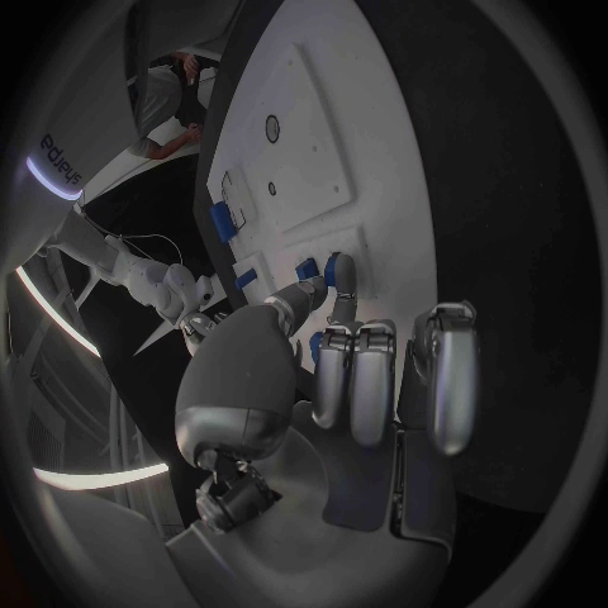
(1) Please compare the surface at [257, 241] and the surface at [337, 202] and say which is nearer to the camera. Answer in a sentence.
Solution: Of the surface at [257, 241] and the surface at [337, 202], the lower depth value goes to the surface at [337, 202].
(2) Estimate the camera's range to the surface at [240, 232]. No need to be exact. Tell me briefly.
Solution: The depth of the surface at [240, 232] is 292 millimeters.
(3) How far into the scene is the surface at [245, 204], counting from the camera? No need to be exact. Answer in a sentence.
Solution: The distance from the camera to the surface at [245, 204] is 209 millimeters.
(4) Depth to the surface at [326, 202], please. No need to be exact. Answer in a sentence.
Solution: The distance from the camera to the surface at [326, 202] is 126 millimeters.
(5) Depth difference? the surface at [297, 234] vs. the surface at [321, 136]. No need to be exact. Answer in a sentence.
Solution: The range offset of the surface at [297, 234] beyond the surface at [321, 136] is 83 millimeters.
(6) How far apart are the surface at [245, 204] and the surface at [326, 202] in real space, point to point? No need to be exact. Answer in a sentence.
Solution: The distance from the surface at [245, 204] to the surface at [326, 202] is 136 millimeters.
